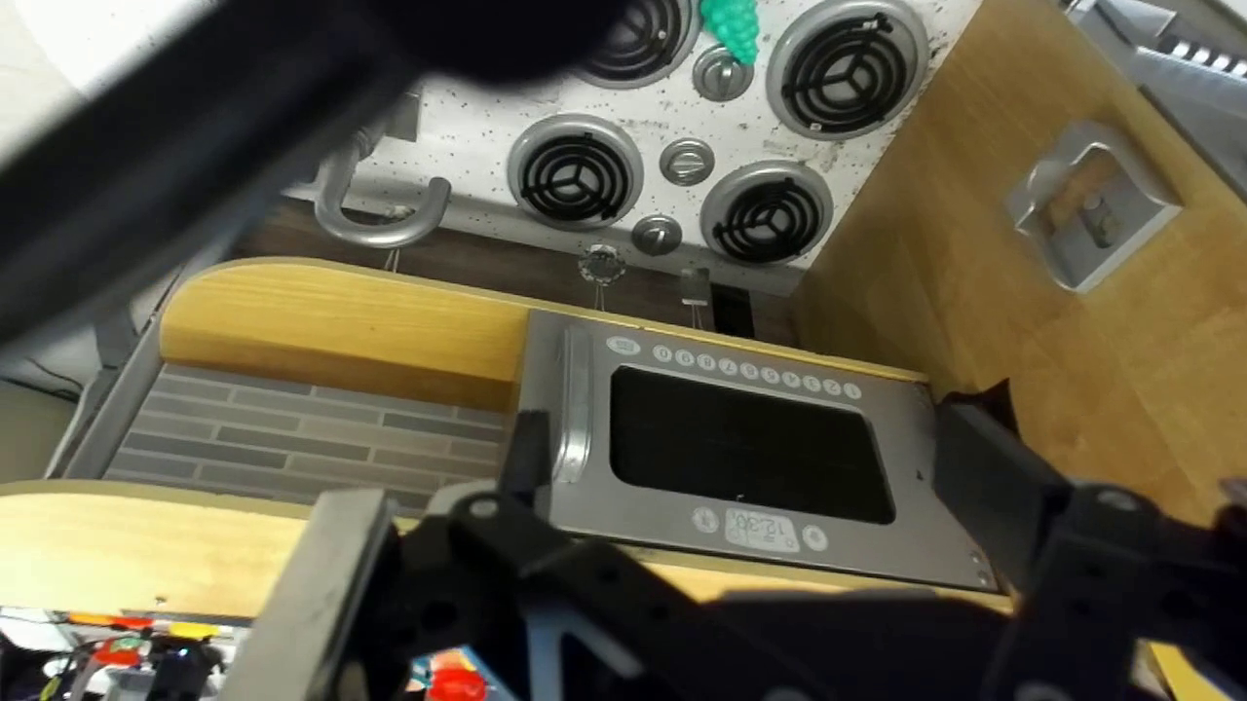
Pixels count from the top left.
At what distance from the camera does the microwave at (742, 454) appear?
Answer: ~48.1 cm
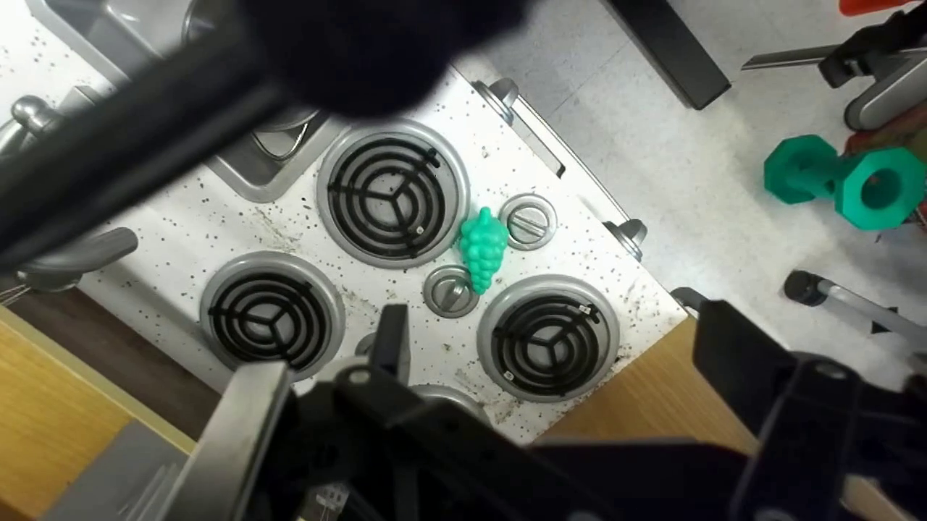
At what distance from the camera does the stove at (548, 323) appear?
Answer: ~48.7 cm
